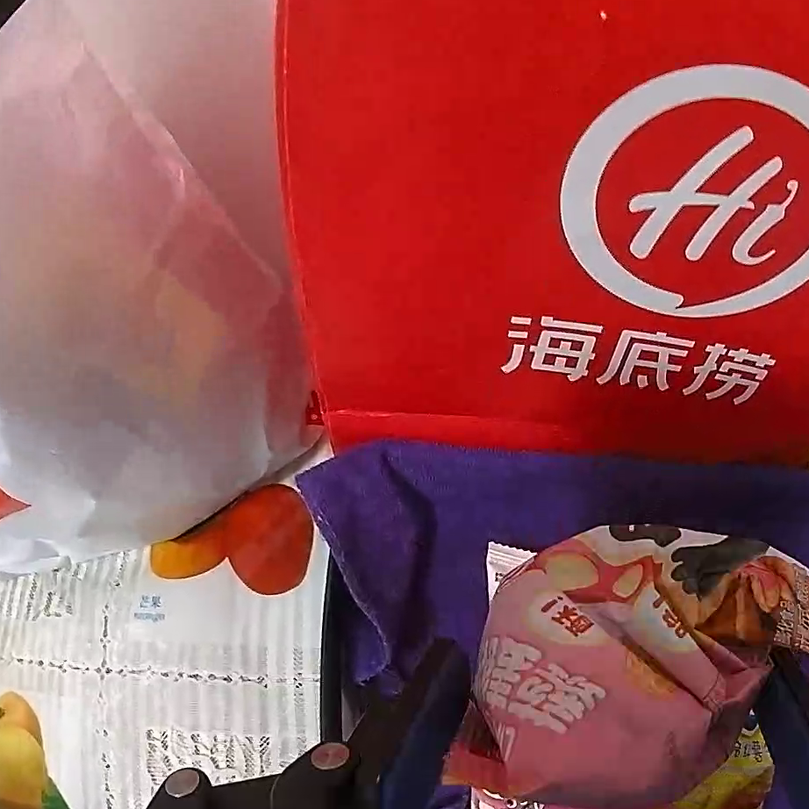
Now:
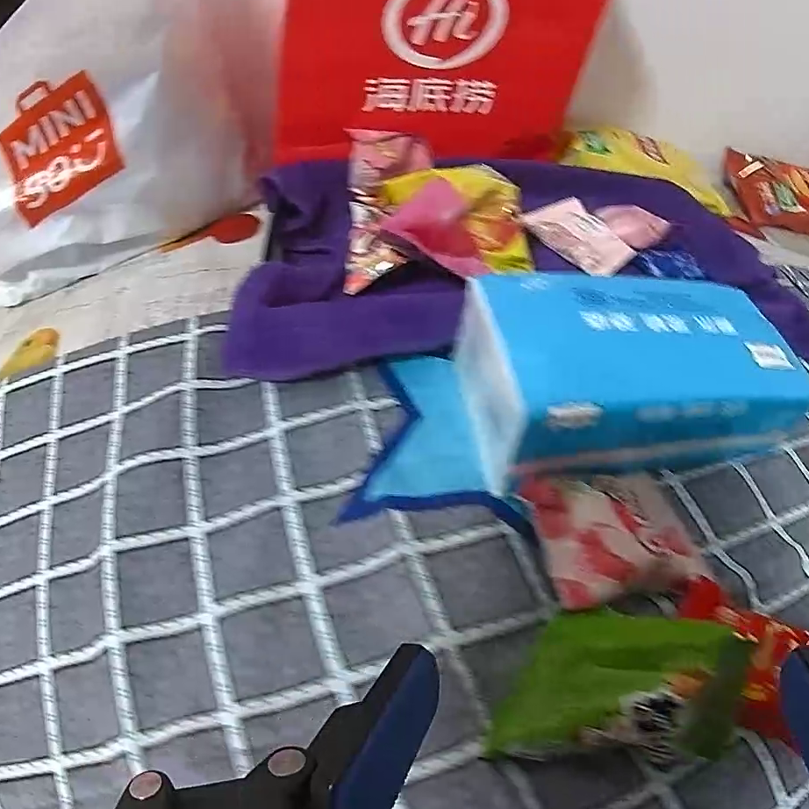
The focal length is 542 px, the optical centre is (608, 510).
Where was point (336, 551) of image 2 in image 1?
out of view
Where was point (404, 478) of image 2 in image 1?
out of view
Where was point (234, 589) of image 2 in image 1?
out of view
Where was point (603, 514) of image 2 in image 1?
out of view
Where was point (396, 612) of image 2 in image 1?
out of view
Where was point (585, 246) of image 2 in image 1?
out of view
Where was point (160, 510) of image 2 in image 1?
out of view
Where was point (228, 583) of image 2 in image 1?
out of view
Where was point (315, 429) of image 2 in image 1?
out of view
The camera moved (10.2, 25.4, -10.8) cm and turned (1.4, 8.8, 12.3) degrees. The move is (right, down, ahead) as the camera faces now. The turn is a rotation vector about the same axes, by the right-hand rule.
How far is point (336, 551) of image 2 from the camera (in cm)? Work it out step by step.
Same point in image 1: out of view, so can't triangulate
Depth by eye ≈ 18.4 cm
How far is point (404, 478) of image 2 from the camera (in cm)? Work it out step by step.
Same point in image 1: out of view, so can't triangulate
Depth by eye ≈ 21.0 cm
